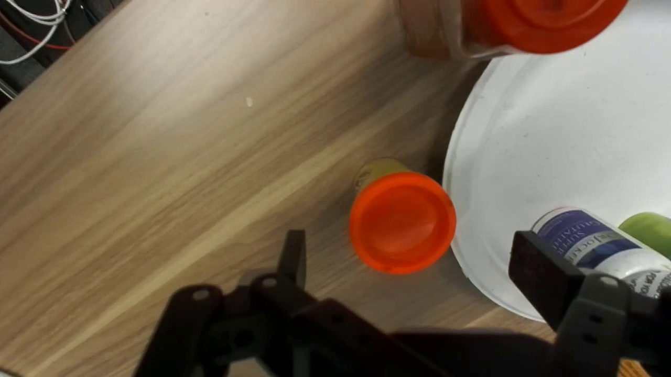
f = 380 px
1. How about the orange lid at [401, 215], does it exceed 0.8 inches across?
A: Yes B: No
A
